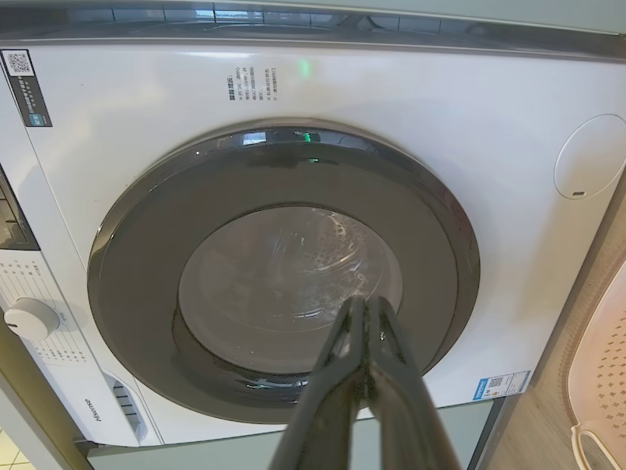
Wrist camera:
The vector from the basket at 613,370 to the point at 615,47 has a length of 40 cm.
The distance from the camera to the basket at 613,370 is 43 cm.
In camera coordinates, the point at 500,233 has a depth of 50 cm.
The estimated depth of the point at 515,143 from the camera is 44 cm.
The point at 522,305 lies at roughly 58 cm from the camera.
